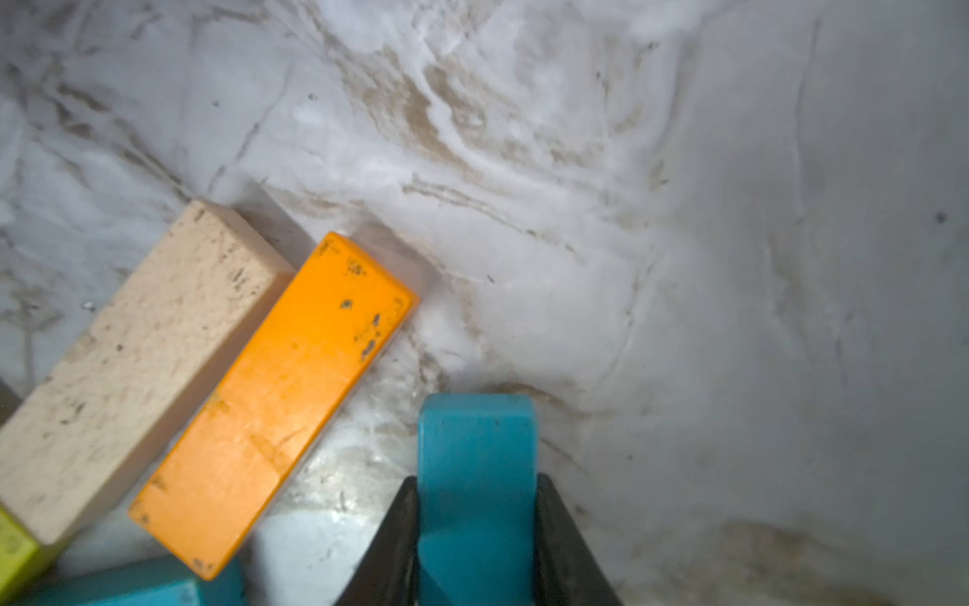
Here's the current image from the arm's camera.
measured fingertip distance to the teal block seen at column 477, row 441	1 inch
